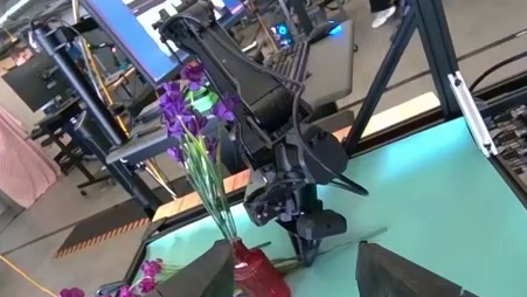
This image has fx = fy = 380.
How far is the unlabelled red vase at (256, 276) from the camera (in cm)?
54.0
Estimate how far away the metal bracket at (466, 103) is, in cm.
62.9
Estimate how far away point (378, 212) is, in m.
0.612
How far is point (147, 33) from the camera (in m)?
1.027
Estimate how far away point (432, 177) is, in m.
0.610
